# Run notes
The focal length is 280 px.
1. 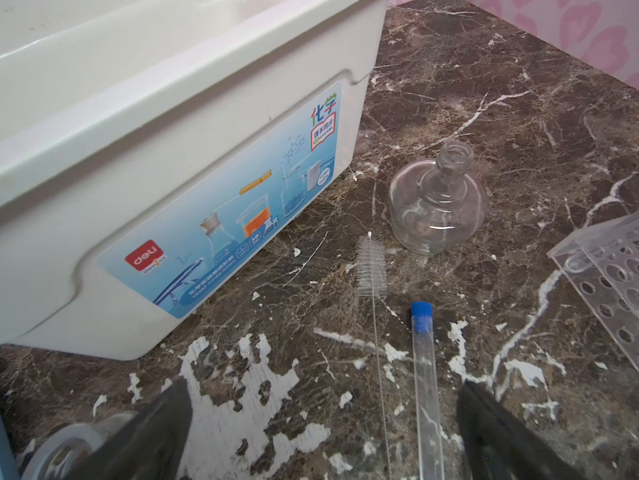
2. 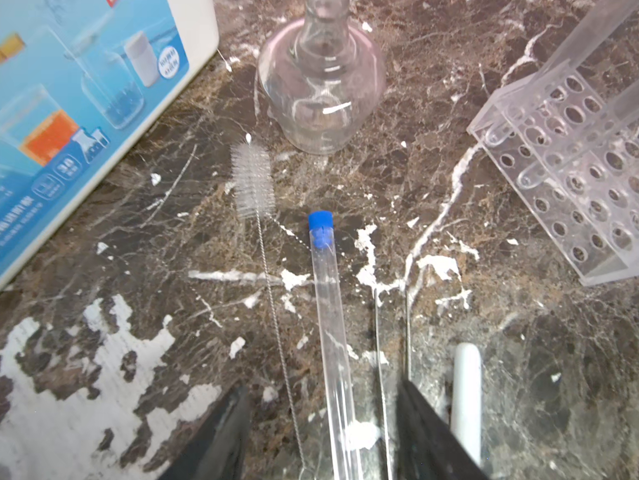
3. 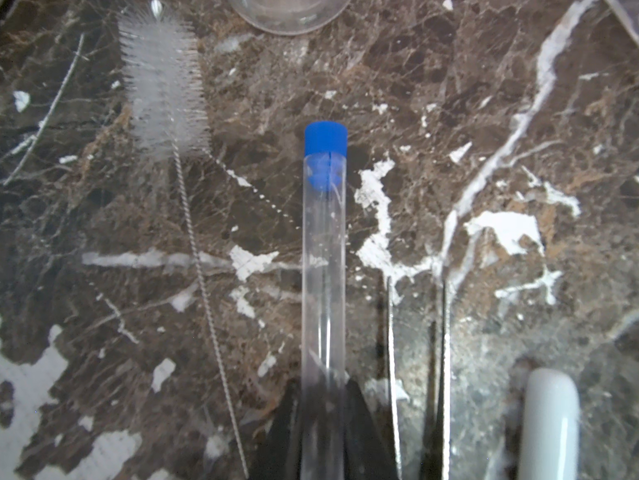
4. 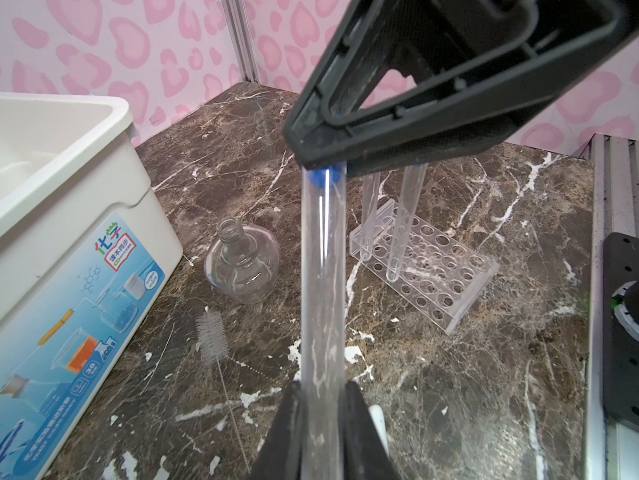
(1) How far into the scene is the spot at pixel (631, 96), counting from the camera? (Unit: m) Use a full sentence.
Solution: The range from the camera to the spot at pixel (631, 96) is 0.388 m.
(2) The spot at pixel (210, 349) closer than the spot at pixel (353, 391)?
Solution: No
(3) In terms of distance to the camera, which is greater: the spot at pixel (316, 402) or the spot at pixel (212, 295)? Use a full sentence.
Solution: Between the spot at pixel (212, 295) and the spot at pixel (316, 402), the one that lies farther from the camera is the spot at pixel (212, 295).
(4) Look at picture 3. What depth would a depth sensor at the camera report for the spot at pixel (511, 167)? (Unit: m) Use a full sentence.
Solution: The depth of the spot at pixel (511, 167) is 0.106 m.
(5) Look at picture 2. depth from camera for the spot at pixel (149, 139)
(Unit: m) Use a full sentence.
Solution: The depth of the spot at pixel (149, 139) is 0.200 m.
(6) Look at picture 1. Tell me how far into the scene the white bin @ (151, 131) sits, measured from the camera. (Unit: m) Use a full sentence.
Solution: The camera's distance to the white bin @ (151, 131) comes out to 0.111 m.
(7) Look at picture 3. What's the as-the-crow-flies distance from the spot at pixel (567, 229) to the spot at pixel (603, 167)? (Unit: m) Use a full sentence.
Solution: The distance from the spot at pixel (567, 229) to the spot at pixel (603, 167) is 0.028 m.
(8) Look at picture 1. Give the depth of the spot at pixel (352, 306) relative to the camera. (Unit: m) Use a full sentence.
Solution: The spot at pixel (352, 306) appears at a camera distance of 0.234 m.
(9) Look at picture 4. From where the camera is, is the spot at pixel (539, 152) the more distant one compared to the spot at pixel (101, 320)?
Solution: Yes
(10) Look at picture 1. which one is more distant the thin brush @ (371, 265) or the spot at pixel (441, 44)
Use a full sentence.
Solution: Comparing the thin brush @ (371, 265) with the spot at pixel (441, 44), the object at greater depth is the spot at pixel (441, 44).
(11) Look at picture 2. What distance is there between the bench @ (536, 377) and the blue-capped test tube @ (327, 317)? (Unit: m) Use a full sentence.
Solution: The estimated distance from the blue-capped test tube @ (327, 317) to the bench @ (536, 377) is 0.130 m.
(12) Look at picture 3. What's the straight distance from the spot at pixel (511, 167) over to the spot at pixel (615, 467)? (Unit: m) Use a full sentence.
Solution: The estimated distance from the spot at pixel (615, 467) to the spot at pixel (511, 167) is 0.103 m.
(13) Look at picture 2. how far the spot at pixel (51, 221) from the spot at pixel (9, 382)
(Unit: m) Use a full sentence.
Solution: A straight line from the spot at pixel (51, 221) to the spot at pixel (9, 382) would be 0.083 m long.
